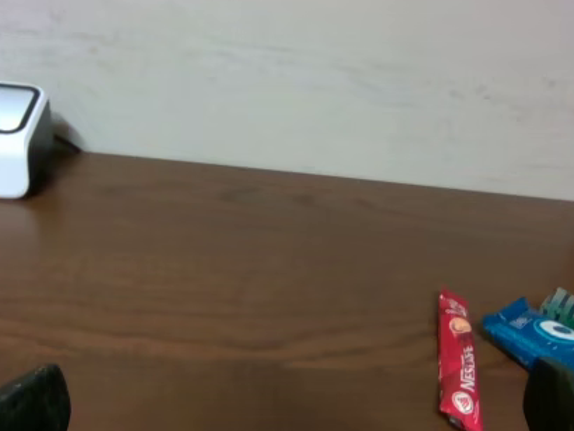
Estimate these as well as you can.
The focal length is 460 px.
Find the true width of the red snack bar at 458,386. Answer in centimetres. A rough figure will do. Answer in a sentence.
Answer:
The real width of the red snack bar at 458,386 is roughly 3 cm.
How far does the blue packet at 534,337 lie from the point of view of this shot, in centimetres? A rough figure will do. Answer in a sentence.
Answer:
The z-distance from the camera to the blue packet at 534,337 is 35 cm.
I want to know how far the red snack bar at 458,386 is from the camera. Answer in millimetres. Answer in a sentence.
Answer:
From the viewpoint of this photo, the red snack bar at 458,386 is 318 mm away.
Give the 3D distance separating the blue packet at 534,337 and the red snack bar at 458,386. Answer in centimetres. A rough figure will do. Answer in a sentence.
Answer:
The estimated distance from the red snack bar at 458,386 to the blue packet at 534,337 is 8 cm.
